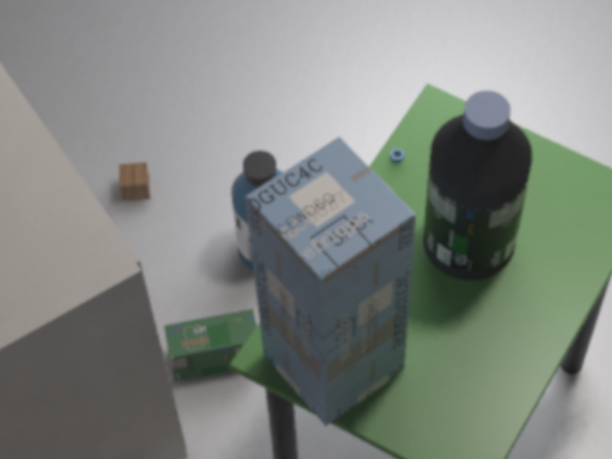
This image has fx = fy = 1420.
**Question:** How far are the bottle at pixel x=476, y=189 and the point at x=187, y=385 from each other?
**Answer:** 449 mm

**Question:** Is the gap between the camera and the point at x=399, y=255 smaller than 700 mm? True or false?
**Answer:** false

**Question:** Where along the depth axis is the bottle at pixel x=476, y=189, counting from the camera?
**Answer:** 940 mm

